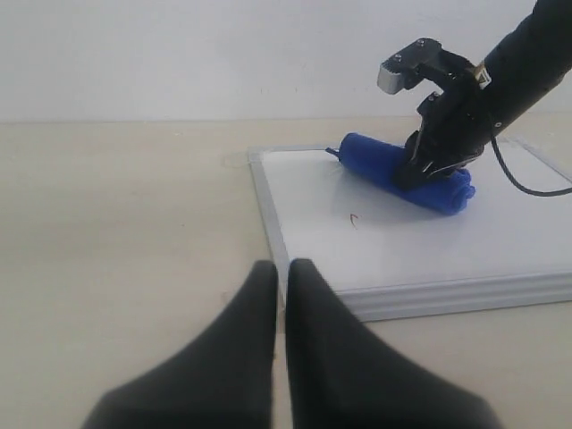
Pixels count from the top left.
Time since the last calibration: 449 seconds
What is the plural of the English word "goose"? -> The plural of "goose" is "geese".
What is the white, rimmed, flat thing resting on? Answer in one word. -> Table
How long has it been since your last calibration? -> It has been 449 seconds since my last calibration.
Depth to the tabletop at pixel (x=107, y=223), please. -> 45 centimeters
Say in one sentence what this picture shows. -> A black mechanical hand with a cable touches a long blue object on a white tray-like surface, which sits on a pale wooden table.
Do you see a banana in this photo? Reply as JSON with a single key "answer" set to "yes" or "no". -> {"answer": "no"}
